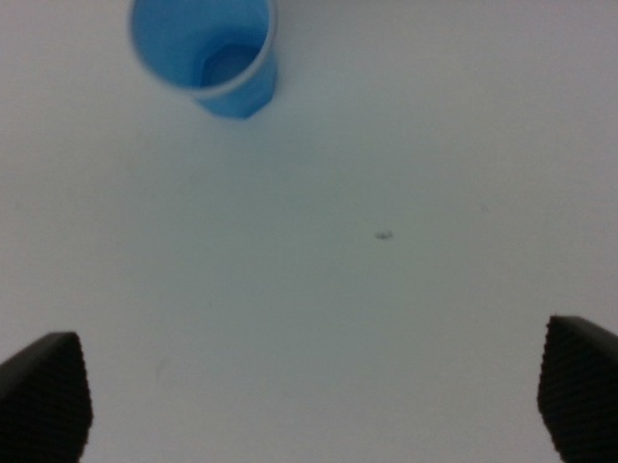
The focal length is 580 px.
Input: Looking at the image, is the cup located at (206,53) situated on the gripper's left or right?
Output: left
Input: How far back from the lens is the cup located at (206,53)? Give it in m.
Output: 0.334
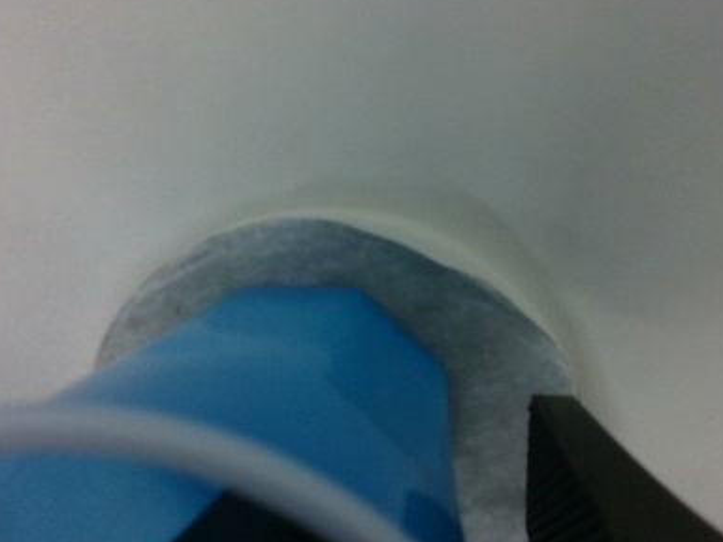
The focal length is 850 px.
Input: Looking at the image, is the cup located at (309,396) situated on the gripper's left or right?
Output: left
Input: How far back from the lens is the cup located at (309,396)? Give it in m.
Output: 0.125
